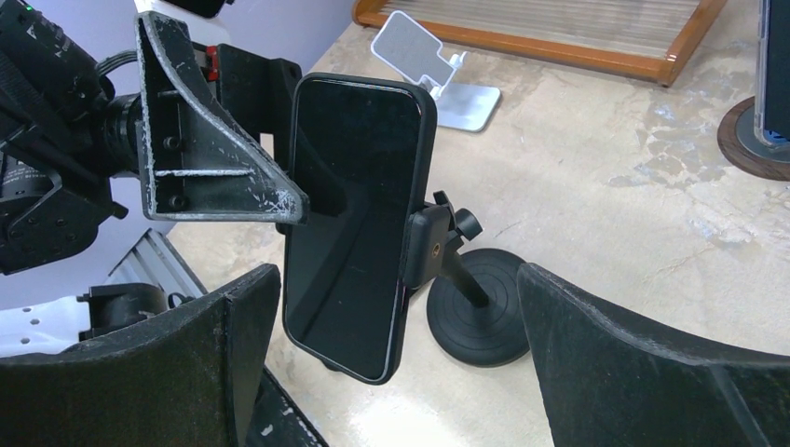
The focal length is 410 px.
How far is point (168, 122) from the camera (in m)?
0.193
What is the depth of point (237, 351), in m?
0.111
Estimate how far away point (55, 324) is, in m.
0.348
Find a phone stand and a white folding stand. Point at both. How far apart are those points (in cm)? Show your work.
Phone stand: at (475, 323), depth: about 36.6 cm
White folding stand: at (407, 47), depth: about 45.3 cm
Gap in the image plane: about 29.7 cm
Depth gap = 45.3 - 36.6 = 8.7 cm
Straight-line distance = sqrt(gap in the image plane^2 + depth gap^2) = sqrt(29.7^2 + 8.7^2) = 30.9 cm
